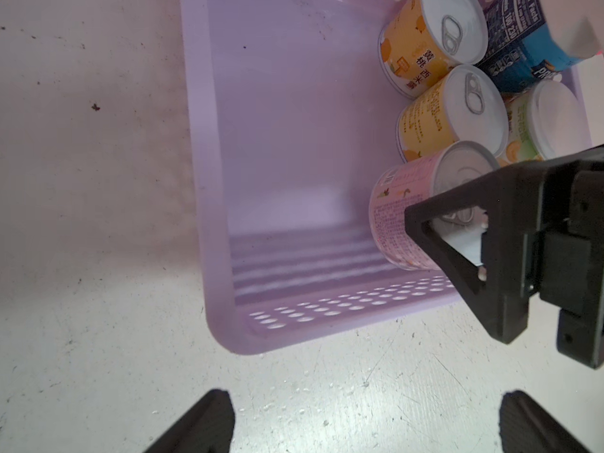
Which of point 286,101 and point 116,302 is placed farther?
point 286,101

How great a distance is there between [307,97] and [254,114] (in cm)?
4.5

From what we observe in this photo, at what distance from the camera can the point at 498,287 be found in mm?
117

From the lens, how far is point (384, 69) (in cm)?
28.6

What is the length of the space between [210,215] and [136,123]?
11.1 centimetres

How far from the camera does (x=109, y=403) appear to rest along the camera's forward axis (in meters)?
0.196

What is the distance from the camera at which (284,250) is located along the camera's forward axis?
0.775ft

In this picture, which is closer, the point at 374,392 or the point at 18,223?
the point at 18,223

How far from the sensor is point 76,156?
0.209 metres

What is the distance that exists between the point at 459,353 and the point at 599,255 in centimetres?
21.5

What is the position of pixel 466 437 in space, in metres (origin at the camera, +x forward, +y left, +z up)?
(0.263, -0.146, -0.176)

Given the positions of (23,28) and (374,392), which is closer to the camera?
(23,28)

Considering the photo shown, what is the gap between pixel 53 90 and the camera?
0.691 ft

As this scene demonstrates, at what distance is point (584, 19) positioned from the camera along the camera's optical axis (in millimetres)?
112

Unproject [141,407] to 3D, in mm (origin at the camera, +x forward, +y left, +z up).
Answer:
(200, 86, -94)

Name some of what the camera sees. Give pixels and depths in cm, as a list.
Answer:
- green-labelled can (520, 131): 24.1 cm
- blue-labelled can (520, 43): 23.4 cm

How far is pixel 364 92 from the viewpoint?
0.278 metres

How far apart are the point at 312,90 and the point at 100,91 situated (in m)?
0.135
